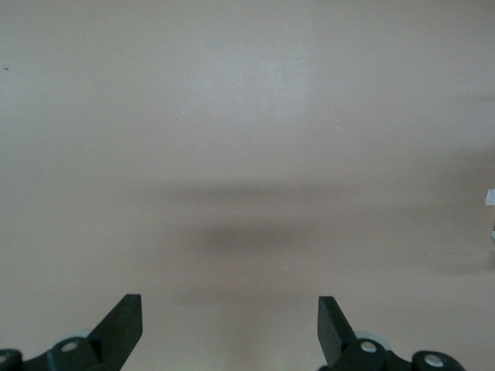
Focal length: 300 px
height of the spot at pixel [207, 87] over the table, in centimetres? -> 0.0 centimeters.
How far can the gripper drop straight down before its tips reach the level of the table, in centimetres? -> 38.9 centimeters.
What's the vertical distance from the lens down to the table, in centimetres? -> 53.5 centimeters.
